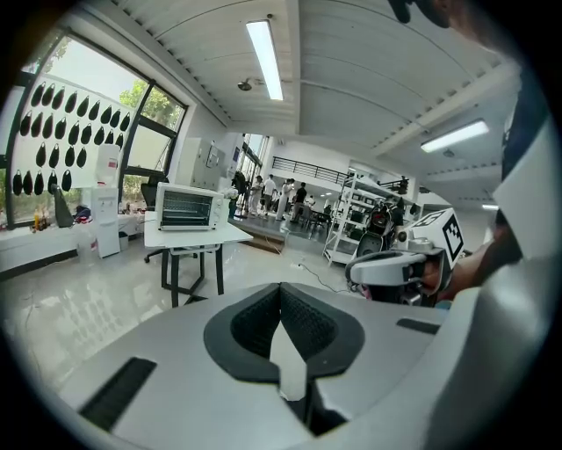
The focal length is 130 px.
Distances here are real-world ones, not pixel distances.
Pixel <231, 273> lies at a distance from pixel <338, 165> of about 5.45m.
In camera coordinates, pixel <338, 165> has a depth of 5.00m.
From where the picture was taken, pixel <231, 273> is about 1.67m away.
The depth of pixel <309, 180> is 5.25m.
Looking through the camera, pixel <356, 149> is about 2.74m away.
Looking through the camera, pixel <320, 170> is about 5.12m away.
